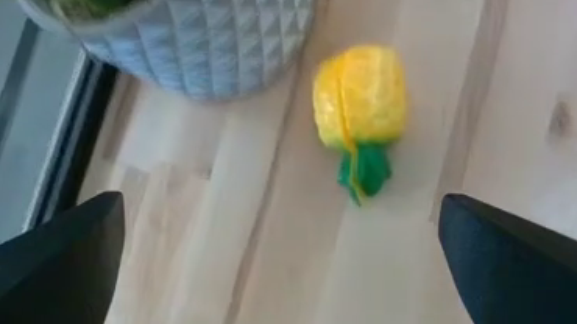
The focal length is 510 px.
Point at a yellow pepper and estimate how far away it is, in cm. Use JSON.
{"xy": [361, 91], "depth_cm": 25.0}
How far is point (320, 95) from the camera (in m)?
0.265
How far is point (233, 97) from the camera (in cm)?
32.5
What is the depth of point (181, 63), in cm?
25.8
